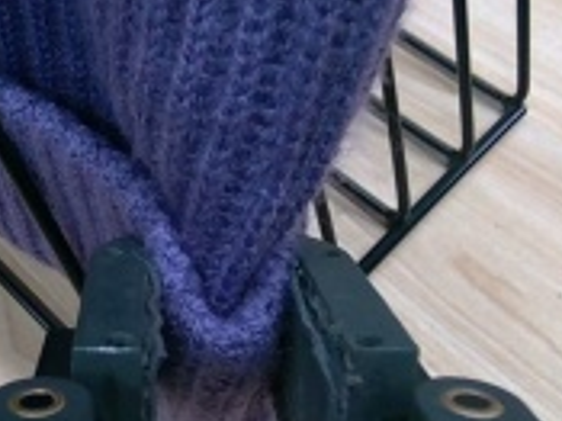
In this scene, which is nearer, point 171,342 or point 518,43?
point 171,342

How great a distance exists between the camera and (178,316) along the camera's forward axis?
0.078 m

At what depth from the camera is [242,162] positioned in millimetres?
73

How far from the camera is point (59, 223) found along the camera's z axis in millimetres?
99

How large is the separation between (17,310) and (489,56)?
17.8 cm

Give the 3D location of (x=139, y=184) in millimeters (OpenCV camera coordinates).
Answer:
(-17, -3, 83)

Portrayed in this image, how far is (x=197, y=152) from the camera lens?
0.074 meters

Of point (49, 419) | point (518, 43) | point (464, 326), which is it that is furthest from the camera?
point (518, 43)

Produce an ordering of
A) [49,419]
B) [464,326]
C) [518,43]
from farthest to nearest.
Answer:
1. [518,43]
2. [464,326]
3. [49,419]

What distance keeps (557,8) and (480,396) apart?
0.235m

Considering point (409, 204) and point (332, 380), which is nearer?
point (332, 380)

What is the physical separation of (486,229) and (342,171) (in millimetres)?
45

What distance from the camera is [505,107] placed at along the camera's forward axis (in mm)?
242

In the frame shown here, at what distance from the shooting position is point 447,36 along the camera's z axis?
25.9 centimetres

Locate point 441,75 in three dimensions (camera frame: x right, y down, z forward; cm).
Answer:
(5.2, -4.5, 24.9)

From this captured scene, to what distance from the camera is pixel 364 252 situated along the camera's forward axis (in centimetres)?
20.9

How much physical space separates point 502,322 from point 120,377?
0.157 meters

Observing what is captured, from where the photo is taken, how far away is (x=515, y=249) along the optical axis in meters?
0.216

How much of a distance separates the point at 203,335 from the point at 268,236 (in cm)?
1.3

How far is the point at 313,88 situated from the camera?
2.76 inches

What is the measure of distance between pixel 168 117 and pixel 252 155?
1.0 cm

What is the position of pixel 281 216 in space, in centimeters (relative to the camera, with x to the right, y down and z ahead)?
(0.0, 0.1, 7.7)
